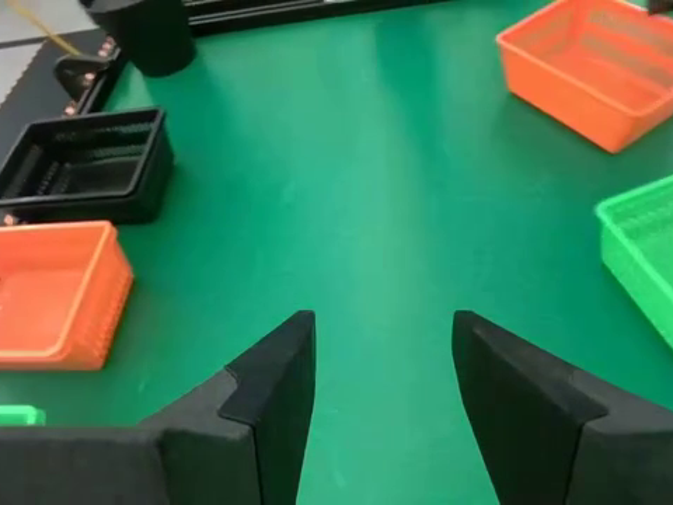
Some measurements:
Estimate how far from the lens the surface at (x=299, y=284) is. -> ~0.375 m
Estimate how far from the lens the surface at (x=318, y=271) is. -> ~0.378 m
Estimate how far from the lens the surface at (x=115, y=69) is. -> ~0.595 m
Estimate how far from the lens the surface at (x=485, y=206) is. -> ~0.384 m
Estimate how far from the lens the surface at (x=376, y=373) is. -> ~0.321 m
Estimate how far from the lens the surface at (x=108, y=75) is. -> ~0.582 m
